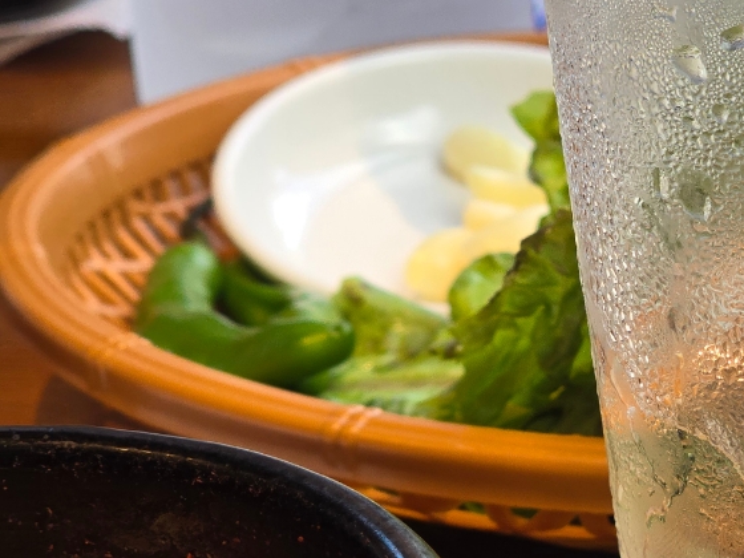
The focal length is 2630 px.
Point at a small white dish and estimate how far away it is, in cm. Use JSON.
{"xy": [362, 156], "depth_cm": 62.5}
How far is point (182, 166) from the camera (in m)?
0.597
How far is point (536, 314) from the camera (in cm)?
42.4
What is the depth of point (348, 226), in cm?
59.6
